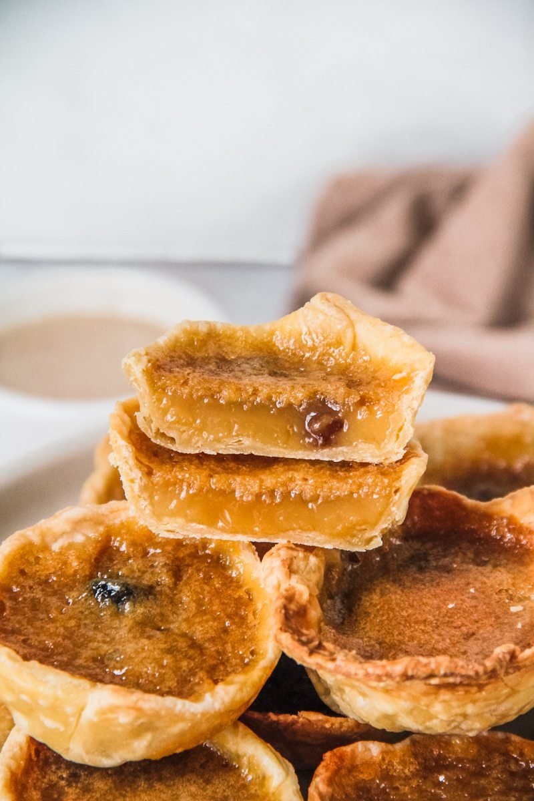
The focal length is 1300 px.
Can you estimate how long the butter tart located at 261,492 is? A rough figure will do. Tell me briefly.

68 millimetres.

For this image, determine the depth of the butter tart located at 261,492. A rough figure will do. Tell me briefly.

About 309 millimetres from the camera.

